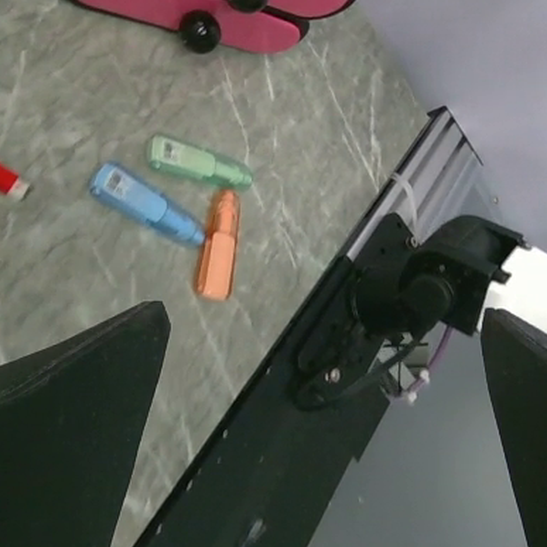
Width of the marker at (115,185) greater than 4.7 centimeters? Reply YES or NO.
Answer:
NO
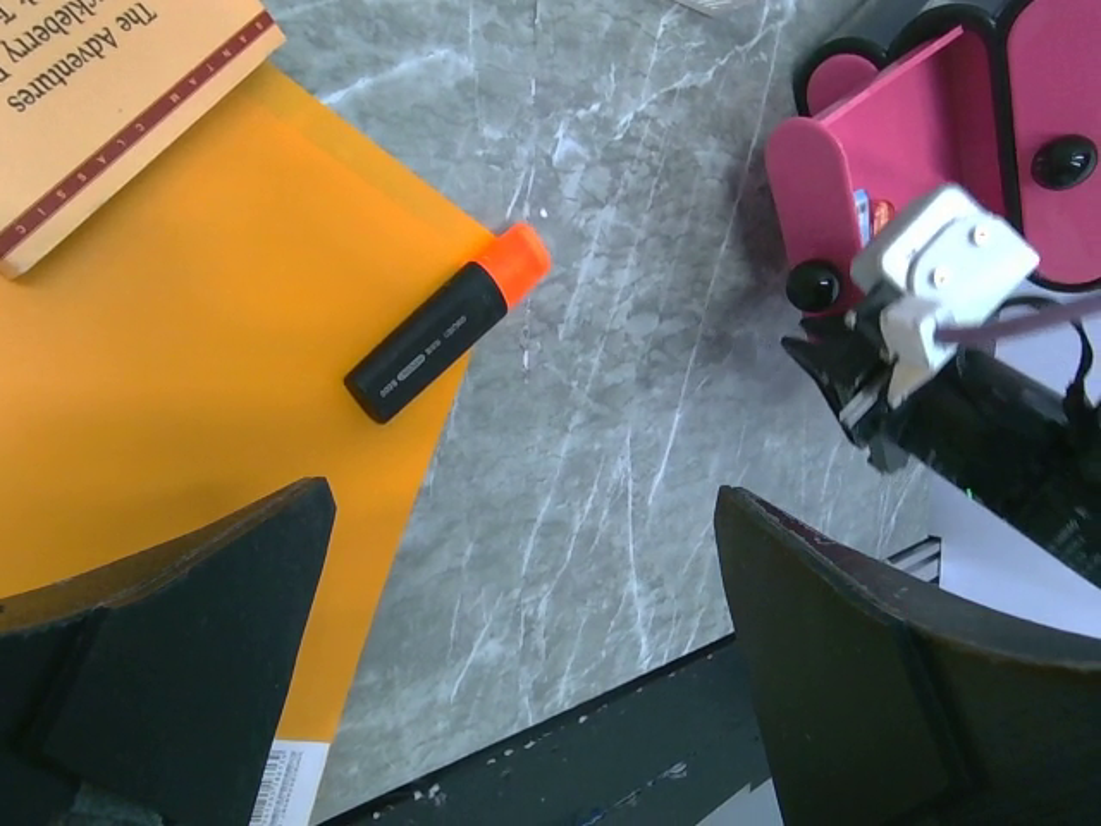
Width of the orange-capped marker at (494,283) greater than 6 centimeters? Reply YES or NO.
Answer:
NO
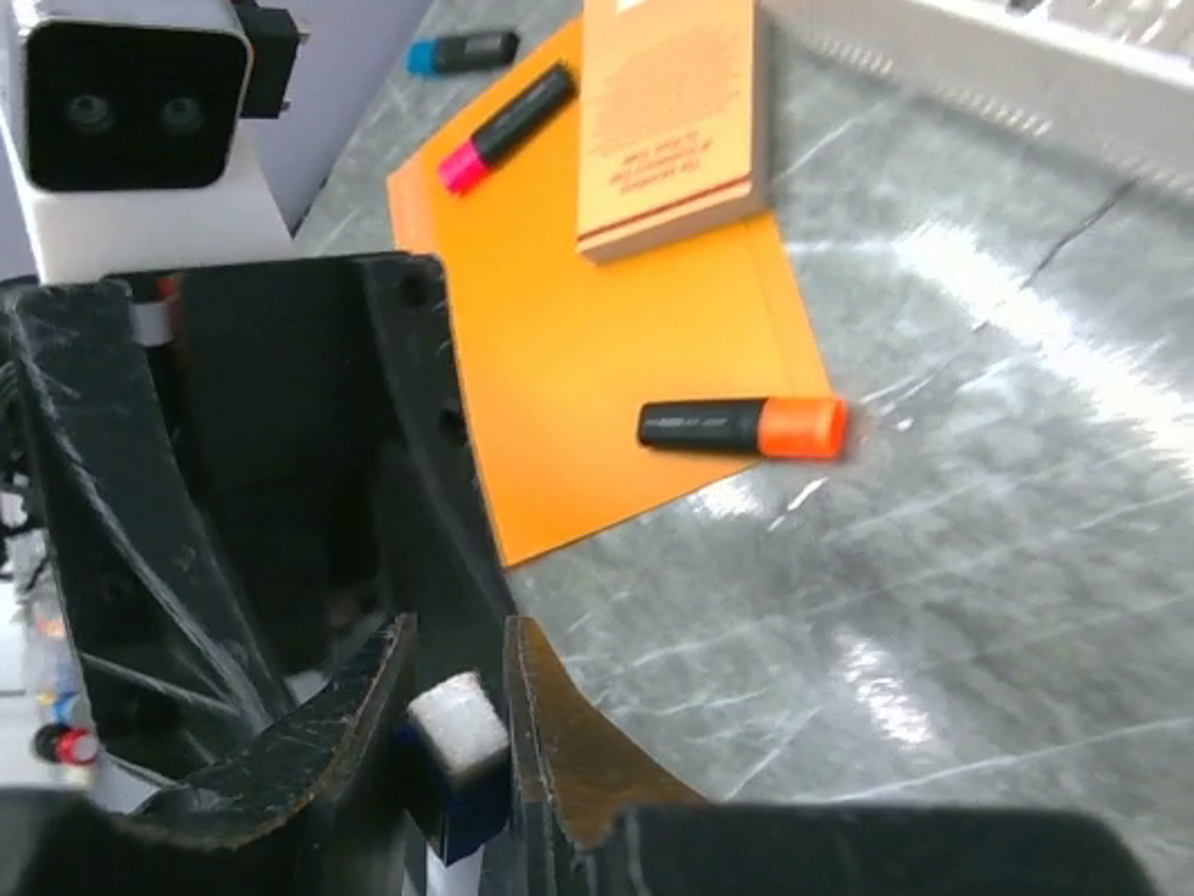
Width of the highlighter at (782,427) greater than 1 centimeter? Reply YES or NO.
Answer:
YES
